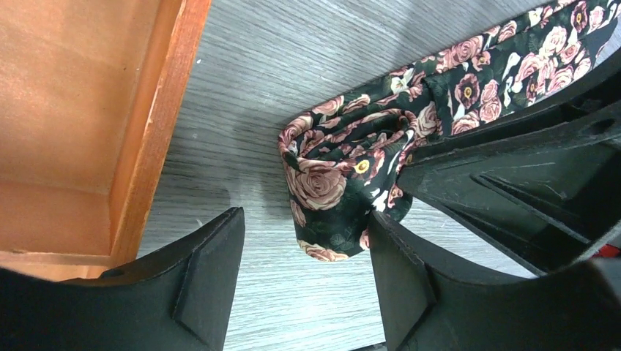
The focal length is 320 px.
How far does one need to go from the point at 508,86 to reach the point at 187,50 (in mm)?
227

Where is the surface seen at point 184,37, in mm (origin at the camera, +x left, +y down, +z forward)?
(31, -34, 77)

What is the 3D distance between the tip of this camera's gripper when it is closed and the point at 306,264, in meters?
0.059

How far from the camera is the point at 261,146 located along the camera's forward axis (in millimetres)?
152

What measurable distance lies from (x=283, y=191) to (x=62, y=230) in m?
0.098

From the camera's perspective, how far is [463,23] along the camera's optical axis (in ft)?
0.640

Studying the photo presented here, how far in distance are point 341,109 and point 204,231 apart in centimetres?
9.4

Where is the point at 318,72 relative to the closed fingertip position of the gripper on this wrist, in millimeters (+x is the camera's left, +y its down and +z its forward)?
(-6, -69, 5)

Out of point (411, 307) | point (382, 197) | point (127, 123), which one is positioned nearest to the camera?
point (411, 307)

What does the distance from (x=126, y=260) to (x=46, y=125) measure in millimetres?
57

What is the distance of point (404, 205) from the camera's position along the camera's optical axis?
174 millimetres

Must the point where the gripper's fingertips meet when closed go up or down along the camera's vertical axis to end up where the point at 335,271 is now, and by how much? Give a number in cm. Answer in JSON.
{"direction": "down", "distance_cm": 4.6}

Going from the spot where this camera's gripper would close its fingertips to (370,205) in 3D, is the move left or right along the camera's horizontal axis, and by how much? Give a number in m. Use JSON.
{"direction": "right", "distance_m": 0.029}

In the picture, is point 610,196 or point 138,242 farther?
point 610,196

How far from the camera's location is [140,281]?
0.204ft

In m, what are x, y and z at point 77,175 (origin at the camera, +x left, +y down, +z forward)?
(0.084, -0.001, 0.113)

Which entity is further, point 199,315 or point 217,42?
point 217,42

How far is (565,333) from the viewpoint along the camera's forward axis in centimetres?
3.9

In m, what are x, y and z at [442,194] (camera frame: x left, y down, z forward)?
(-0.065, 0.009, 0.155)

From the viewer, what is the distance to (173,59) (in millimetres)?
77

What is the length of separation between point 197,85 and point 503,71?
0.202 metres

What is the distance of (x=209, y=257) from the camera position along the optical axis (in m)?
0.098

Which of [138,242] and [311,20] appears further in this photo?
[311,20]

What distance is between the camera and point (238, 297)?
17.7 centimetres

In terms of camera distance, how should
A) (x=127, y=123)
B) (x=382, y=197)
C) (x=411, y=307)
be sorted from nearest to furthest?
(x=411, y=307)
(x=127, y=123)
(x=382, y=197)

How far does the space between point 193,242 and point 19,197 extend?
0.055 metres

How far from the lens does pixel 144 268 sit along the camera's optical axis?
0.250 feet
